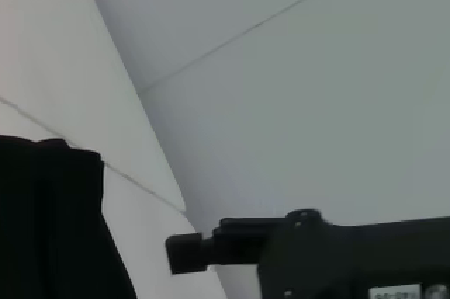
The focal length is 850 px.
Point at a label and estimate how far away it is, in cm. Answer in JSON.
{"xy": [395, 295], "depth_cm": 40.8}
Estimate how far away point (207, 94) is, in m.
0.949
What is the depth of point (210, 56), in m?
0.962
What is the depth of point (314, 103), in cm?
91.8
